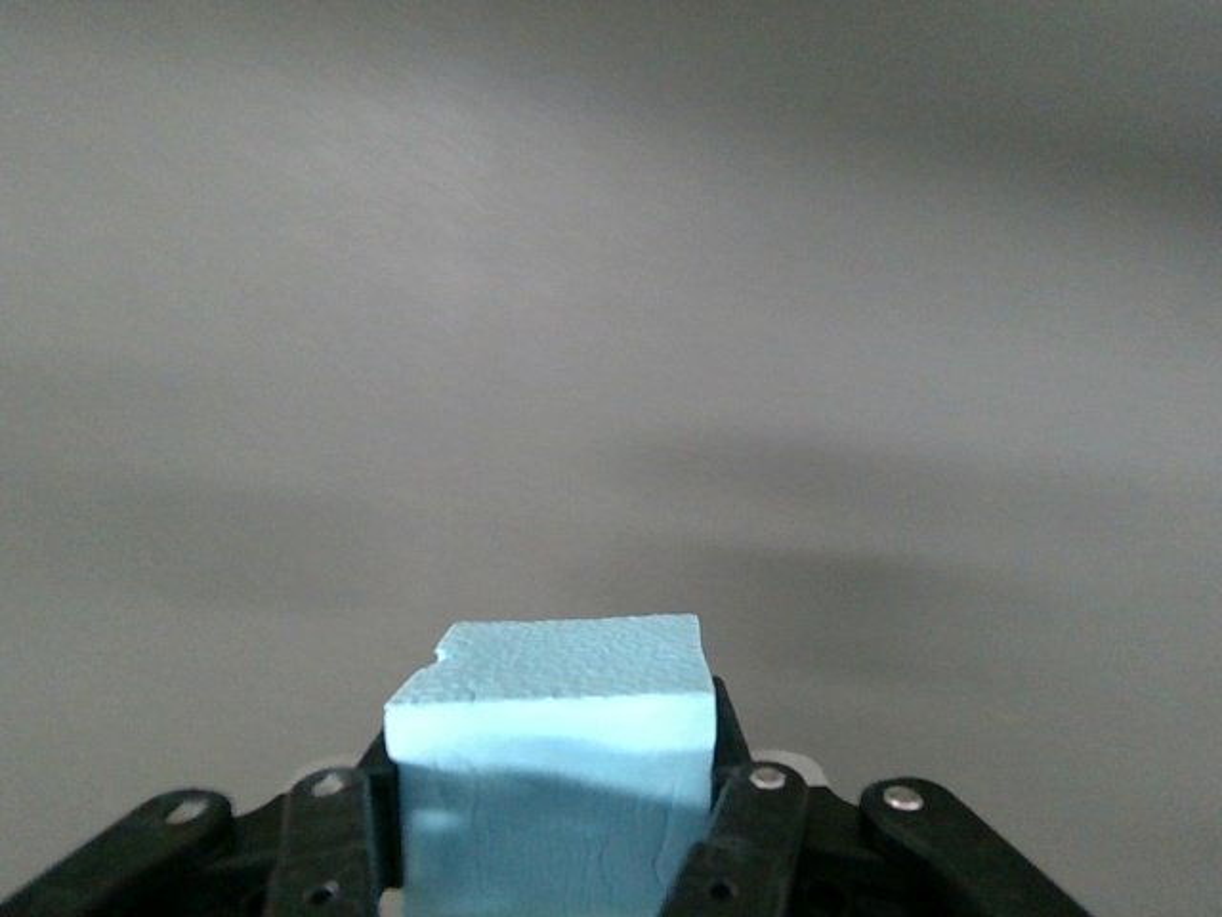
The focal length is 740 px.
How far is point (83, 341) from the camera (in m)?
0.415
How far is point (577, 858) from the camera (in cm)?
12.6
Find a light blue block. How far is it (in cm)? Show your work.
Pixel: (548, 744)
Edges: (400, 766), (711, 766)
Apparent size = 711 - 400 = 311 px
Real size ≈ 5.2 cm
Distance = focal length * real size / apparent size = 740 * 5.2 / 311 = 12.4 cm
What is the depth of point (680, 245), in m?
0.394
